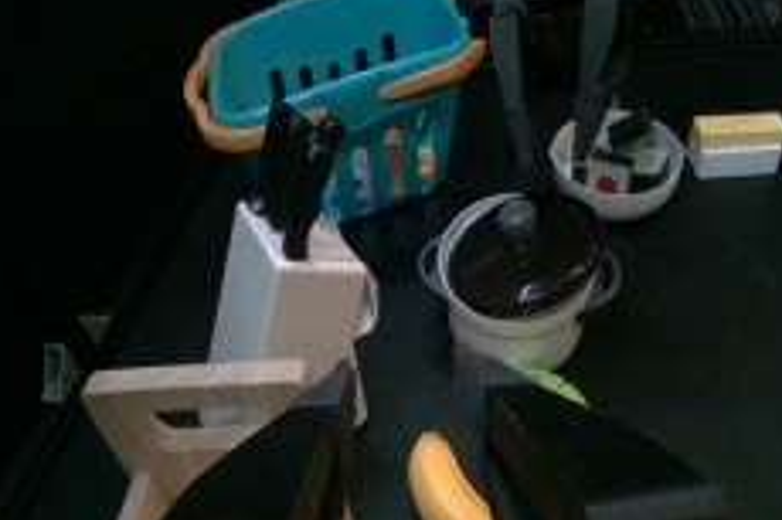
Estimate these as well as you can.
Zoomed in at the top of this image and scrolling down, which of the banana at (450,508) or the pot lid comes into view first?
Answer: The pot lid
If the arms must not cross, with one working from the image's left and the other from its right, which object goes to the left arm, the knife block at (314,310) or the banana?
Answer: The knife block
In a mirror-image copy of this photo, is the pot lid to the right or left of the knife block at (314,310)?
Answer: Left
